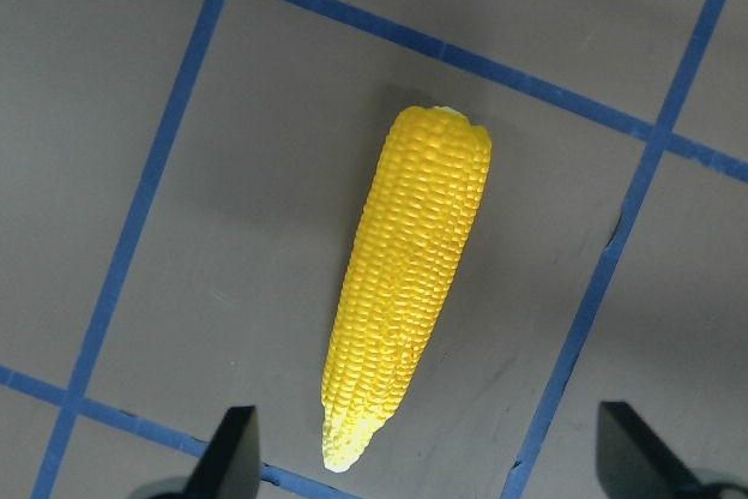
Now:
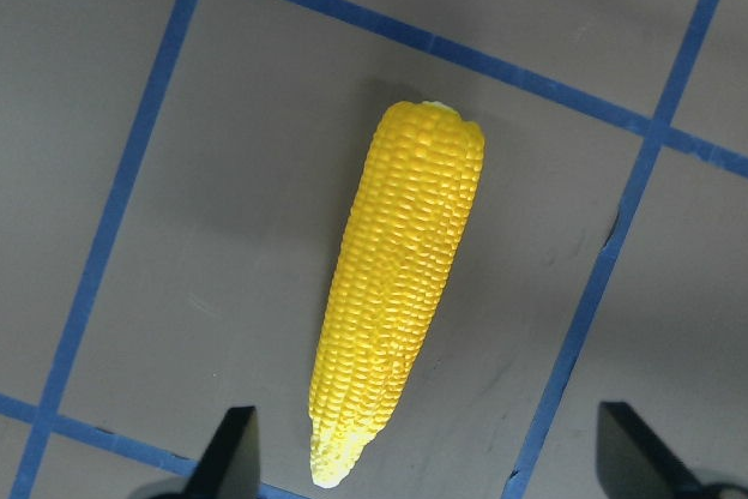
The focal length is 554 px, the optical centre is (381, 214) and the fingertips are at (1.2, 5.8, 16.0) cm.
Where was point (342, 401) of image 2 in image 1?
[353, 388]
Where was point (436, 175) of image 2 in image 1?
[445, 176]
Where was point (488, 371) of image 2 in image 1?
[493, 364]
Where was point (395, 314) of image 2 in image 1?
[404, 307]
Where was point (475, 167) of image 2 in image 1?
[482, 169]
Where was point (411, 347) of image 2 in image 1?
[419, 339]
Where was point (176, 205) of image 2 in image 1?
[199, 201]
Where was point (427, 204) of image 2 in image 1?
[436, 204]
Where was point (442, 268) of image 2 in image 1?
[450, 264]
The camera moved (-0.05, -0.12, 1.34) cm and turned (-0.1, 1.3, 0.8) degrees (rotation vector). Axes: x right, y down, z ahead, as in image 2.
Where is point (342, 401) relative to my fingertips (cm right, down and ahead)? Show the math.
In image 1: (353, 388)
Lens distortion: small
With the camera's turn undone = (353, 388) rotated by (0.1, -1.3, -0.8) degrees = (343, 388)
Disparity in y = 388 - 401 = -13 px
Pixels from centre = 388 - 214 = 174 px
Depth = (focal length * move down - pixels from centre * move ahead) / disparity = (554 * (-0.12) - 174 * 1.34) / (-13) = (-66.48 - 233.16) / (-13) = -299.64 / (-13) = 23.0 cm
Right of the camera = (x - centre x) * depth / focal length = (342 - 381) * 23.0 / 554 = -1.6 cm
Down from the camera = (y - centre y) * depth / focal length = (401 - 214) * 23.0 / 554 = 7.8 cm
Offset = (right, down, depth) - fingertips = (-1.6, 7.8, 23.0) - (1.2, 5.8, 16.0) = (-2.8, 2.0, 7.0) cm
Is that point where the fingertips would close? no
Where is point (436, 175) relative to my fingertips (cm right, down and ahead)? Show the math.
In image 1: (445, 176)
Lens distortion: small
With the camera's turn undone = (445, 176) rotated by (0.1, -1.3, -0.8) degrees = (432, 174)
Disparity in x = 432 - 436 = -4 px, too small to triangulate
Estimated depth ≈ 22.6 cm
Right of the camera = (x - centre x) * depth / focal length = (436 - 381) * 22.6 / 554 = 2.2 cm
Down from the camera = (y - centre y) * depth / focal length = (175 - 214) * 22.6 / 554 = -1.6 cm
Offset = (right, down, depth) - fingertips = (2.2, -1.6, 22.6) - (1.2, 5.8, 16.0) = (1.0, -7.4, 6.6) cm
Is that point where the fingertips would close? no
